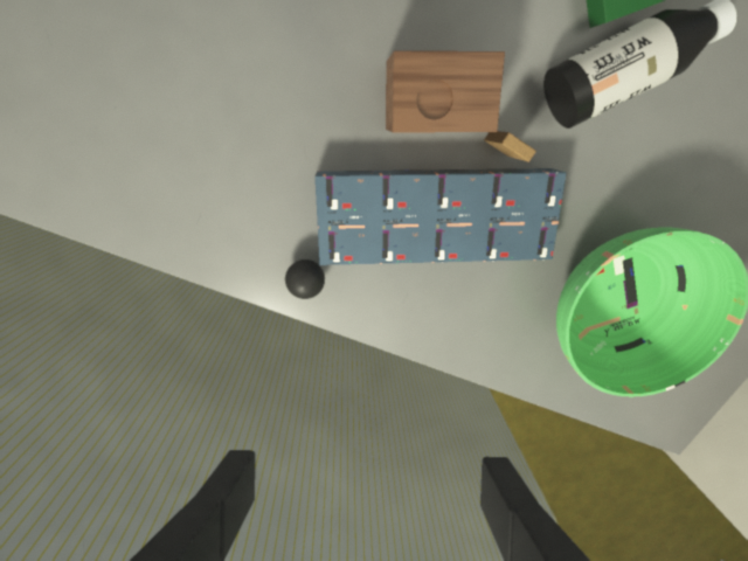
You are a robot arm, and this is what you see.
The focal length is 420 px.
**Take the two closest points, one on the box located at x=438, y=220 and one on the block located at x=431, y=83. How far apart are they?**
3.7 centimeters

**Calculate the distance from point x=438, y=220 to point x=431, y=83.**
12.0 centimeters

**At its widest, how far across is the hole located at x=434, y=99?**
2.8 centimeters

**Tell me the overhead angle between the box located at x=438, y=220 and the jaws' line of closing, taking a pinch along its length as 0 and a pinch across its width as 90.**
2 deg

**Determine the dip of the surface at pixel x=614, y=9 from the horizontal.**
0 deg

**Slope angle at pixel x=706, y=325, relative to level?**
72 deg

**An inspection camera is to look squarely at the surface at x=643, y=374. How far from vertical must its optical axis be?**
74 deg

